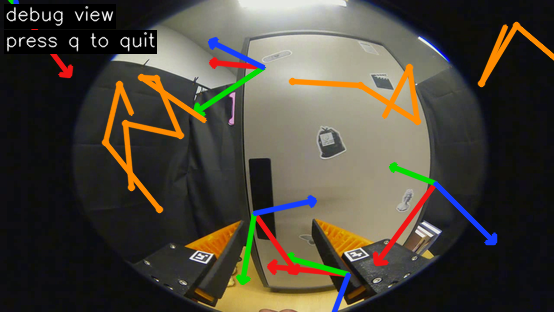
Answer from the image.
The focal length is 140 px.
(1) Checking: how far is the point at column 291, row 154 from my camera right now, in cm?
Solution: Approx. 21.4 cm.
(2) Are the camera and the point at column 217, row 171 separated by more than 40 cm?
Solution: Yes.
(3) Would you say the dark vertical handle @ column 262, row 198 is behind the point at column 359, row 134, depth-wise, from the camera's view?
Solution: Yes.
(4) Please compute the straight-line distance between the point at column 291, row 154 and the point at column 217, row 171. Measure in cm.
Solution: Approx. 85.2 cm.
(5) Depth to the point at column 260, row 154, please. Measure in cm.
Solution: Approx. 22.3 cm.
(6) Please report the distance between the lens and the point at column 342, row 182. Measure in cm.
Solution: Approx. 19.8 cm.
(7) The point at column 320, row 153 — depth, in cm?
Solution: Approx. 20.5 cm.
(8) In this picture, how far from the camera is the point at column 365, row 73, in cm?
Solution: Approx. 18.1 cm.
